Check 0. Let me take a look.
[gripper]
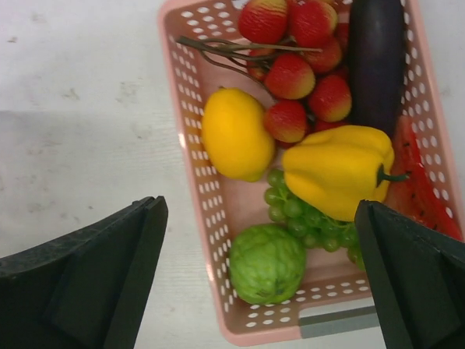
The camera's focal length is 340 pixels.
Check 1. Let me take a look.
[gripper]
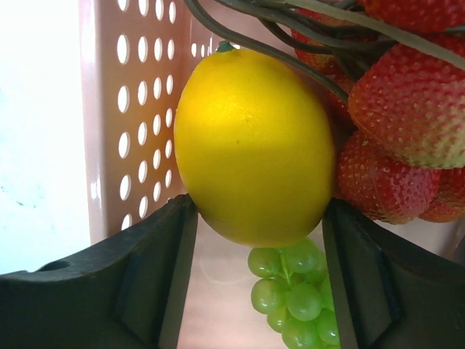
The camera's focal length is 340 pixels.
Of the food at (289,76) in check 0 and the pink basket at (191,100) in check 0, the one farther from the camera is the pink basket.
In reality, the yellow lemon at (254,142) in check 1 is 59 millimeters wide.
